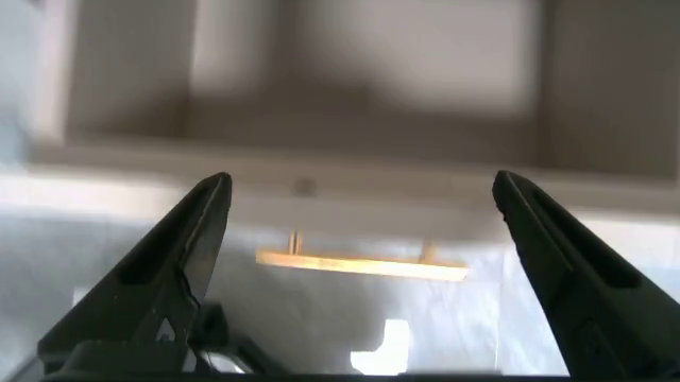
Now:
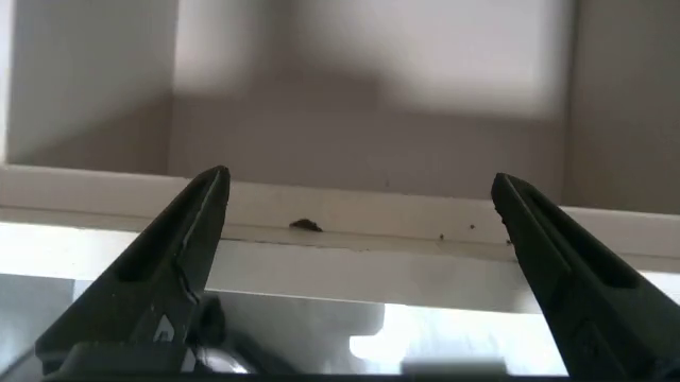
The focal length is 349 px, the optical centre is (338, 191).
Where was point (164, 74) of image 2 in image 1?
[182, 77]
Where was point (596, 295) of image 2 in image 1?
on the gripper
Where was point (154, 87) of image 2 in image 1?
[173, 87]
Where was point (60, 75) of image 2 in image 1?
[99, 74]
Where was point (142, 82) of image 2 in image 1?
[163, 82]
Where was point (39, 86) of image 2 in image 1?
[84, 82]
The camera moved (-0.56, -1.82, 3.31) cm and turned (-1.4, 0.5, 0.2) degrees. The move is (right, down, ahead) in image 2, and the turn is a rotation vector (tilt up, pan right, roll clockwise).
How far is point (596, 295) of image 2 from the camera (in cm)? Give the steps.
In image 1: it moves with the camera, so can't triangulate
Estimated depth ≈ 8.1 cm
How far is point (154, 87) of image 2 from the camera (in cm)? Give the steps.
In image 1: (173, 87)
Lens distortion: small
Without the rotation = (173, 87) rotated by (1.4, -0.5, -0.2) degrees = (168, 78)
Parallax in x = 168 - 154 = 14 px
Pixels from centre = 168 - 338 = -170 px
Depth = (focal length * move right - pixels from centre * move ahead) / parallax = (349 * (-0.56) - (-170) * 3.31) / 14 = (-195.44 - (-562.7)) / 14 = 367.26 / 14 = 26.2 cm
